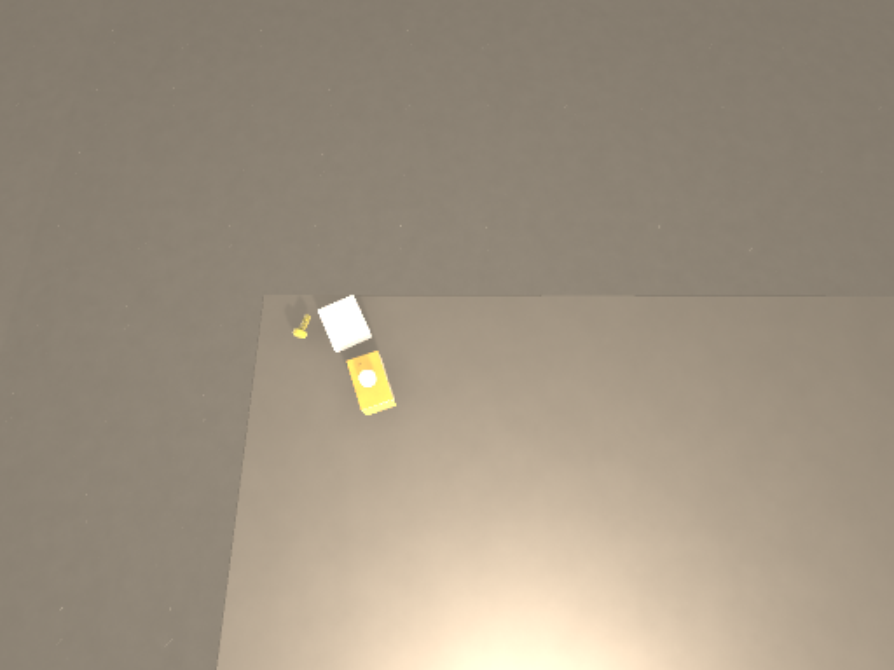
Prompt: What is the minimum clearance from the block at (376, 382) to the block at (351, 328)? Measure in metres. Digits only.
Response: 0.038

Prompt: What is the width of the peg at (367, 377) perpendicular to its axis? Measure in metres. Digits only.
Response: 0.027

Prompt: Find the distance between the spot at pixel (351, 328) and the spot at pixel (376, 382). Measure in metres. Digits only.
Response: 0.125

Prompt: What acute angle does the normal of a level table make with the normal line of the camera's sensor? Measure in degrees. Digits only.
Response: 18

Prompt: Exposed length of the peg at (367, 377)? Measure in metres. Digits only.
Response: 0.011

